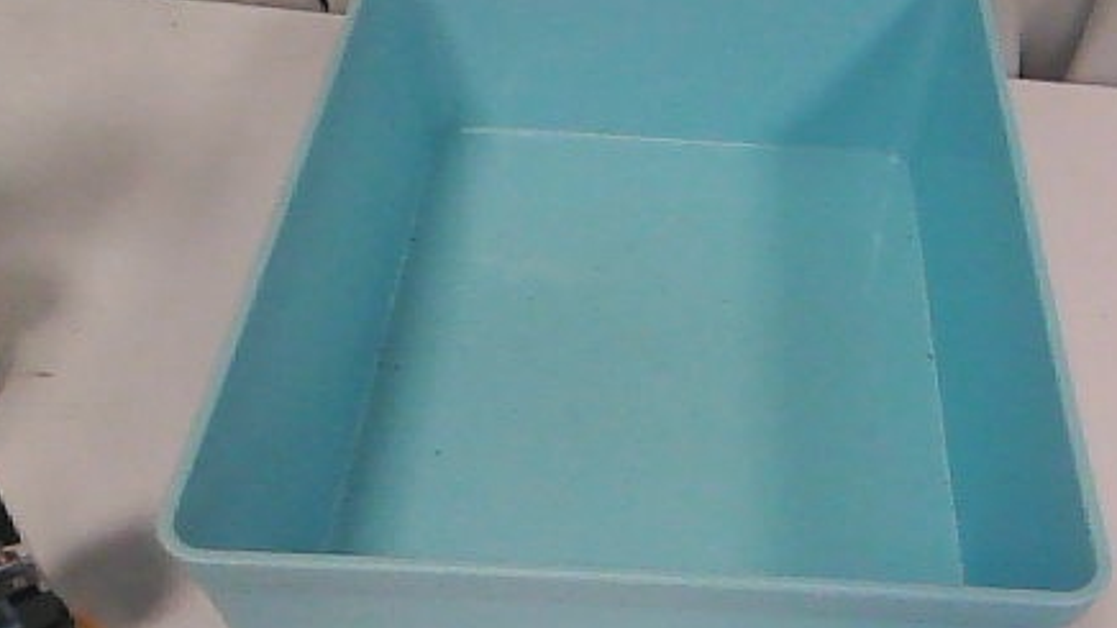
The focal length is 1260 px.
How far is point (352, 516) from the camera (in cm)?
43.5
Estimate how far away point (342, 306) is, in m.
0.439
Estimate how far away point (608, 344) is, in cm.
49.6
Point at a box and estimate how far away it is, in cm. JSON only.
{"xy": [639, 408], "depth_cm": 47.7}
